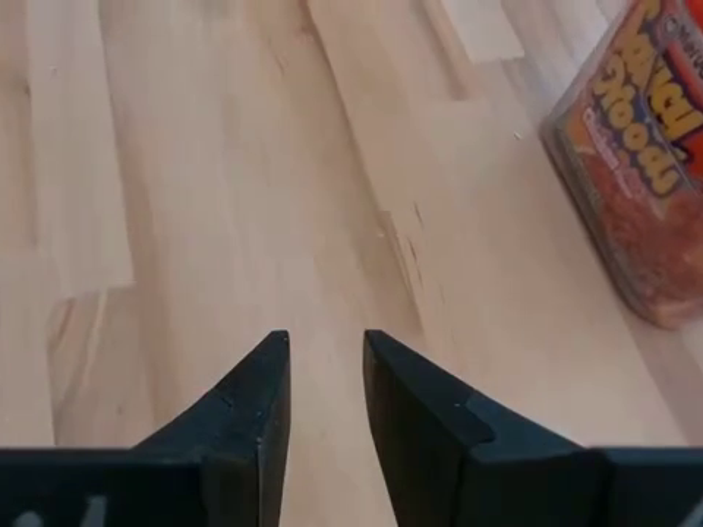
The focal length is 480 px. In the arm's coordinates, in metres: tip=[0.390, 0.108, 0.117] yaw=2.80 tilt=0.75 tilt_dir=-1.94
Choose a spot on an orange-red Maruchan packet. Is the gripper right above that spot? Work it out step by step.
Orange-red Maruchan packet: pixel (652, 123)
Going straight down, the gripper lands at: (299, 405)
Gap right in the picture ≈ 0.155 m
Gap up in the picture ≈ 0.117 m
Picture right, in the arm's axes = (cos(yaw), sin(yaw)) = (cos(2.80), sin(2.80)) = (-0.942, 0.335)
Picture up, in the arm's axes = (-sin(yaw), cos(yaw)) = (-0.335, -0.942)
Move = gap right × picture right + gap up × picture up = 0.155 × (-0.942, 0.335) + 0.117 × (-0.335, -0.942) = (-0.185, -0.058) m
Target = tip + move = (0.390, 0.108) + (-0.185, -0.058) = (0.205, 0.050) m
Length of the move = √((-0.185)² + (-0.058)²) = 0.194 m
Lined up (within 0.02 m)? 0.194 ≥ 0.02, so no
